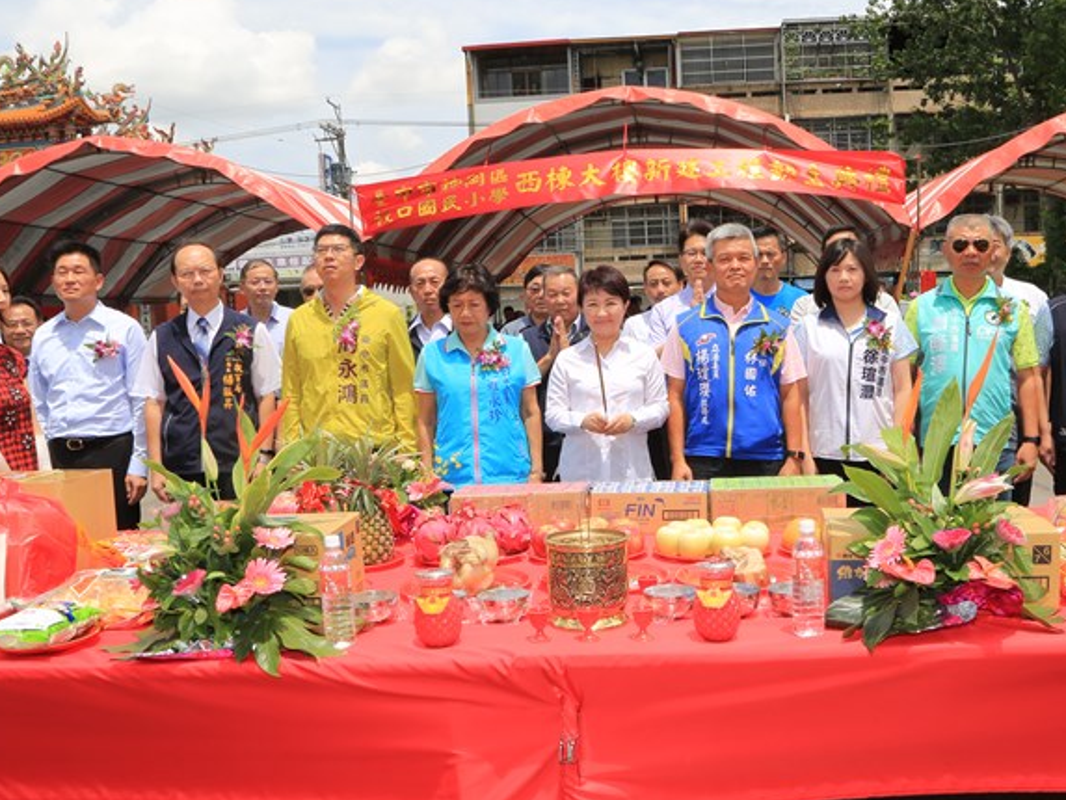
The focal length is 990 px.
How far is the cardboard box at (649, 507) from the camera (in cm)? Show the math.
Edge pixels: (589, 510), (709, 506)
Real span: about 33.5 cm
Span in the image = sqrt((709 - 589)^2 + (510 - 506)^2) = 120 px
Distance = focal length * real span / span in the image = 990 * 33.5 / 120 = 276.4 cm
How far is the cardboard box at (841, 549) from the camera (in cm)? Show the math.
Edge pixels: (842, 508), (844, 596)
Real span: about 18.9 cm
Span in the image = sqrt((844 - 842)^2 + (596 - 508)^2) = 88 px
Distance = focal length * real span / span in the image = 990 * 18.9 / 88 = 212.6 cm
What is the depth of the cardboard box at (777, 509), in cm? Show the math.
Edge pixels: (709, 509), (845, 504)
Real span: about 37.4 cm
Span in the image = sqrt((845 - 709)^2 + (509 - 504)^2) = 136 px
Distance = focal length * real span / span in the image = 990 * 37.4 / 136 = 272.2 cm
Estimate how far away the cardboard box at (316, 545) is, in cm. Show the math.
Edge pixels: (355, 512), (355, 592)
Real span: about 18.5 cm
Span in the image = 592 - 512 = 80 px
Distance = focal length * real span / span in the image = 990 * 18.5 / 80 = 228.9 cm
